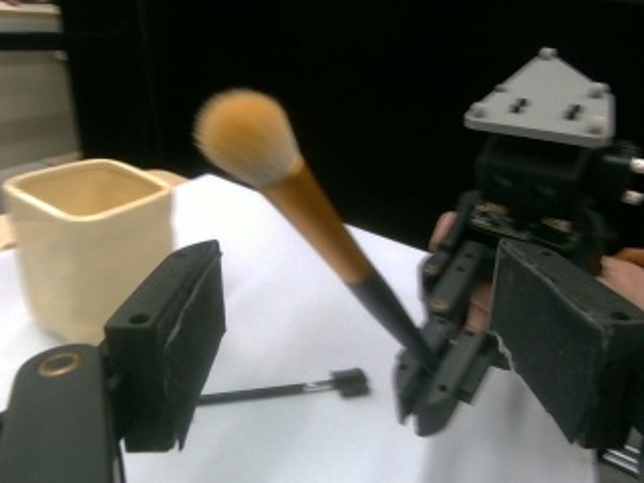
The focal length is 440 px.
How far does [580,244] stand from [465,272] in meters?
0.052

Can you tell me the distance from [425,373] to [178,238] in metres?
0.352

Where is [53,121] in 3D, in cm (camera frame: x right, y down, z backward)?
(-91.6, -40.8, -145.7)

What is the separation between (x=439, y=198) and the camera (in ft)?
3.217

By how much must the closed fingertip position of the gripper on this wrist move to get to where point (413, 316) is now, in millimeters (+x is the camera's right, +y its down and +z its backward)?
(75, 63, -290)

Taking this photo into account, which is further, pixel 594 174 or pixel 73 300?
pixel 73 300

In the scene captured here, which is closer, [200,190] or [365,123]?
[200,190]

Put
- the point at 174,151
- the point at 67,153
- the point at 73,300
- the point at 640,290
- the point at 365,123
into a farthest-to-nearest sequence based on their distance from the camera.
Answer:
1. the point at 67,153
2. the point at 174,151
3. the point at 365,123
4. the point at 73,300
5. the point at 640,290

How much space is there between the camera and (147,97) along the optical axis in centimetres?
118.0

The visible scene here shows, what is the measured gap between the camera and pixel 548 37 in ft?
2.743

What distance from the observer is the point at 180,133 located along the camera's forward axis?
1.215 meters

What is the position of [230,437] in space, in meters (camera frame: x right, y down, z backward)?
(-0.056, 0.120, -0.264)

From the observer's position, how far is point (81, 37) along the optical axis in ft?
3.474

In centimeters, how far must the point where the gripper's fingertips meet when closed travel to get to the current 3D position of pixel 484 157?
11.2

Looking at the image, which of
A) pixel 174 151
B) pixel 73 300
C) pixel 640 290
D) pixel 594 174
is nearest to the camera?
pixel 594 174

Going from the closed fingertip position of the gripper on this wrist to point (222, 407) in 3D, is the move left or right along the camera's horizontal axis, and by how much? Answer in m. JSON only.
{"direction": "left", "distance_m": 0.074}

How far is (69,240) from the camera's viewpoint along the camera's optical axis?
0.251 metres

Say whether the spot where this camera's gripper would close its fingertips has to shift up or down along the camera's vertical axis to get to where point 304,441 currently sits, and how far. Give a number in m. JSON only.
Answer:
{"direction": "down", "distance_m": 0.118}

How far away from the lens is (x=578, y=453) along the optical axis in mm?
301

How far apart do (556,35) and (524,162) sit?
0.827m

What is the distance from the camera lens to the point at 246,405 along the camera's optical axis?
0.941 ft

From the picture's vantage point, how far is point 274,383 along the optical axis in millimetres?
308

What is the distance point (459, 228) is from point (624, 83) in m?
0.853

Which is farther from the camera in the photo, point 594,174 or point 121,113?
point 121,113

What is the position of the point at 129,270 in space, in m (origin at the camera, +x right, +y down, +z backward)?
(-0.127, 0.019, -0.285)

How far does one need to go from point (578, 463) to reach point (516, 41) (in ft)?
2.564

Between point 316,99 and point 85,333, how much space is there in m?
0.822
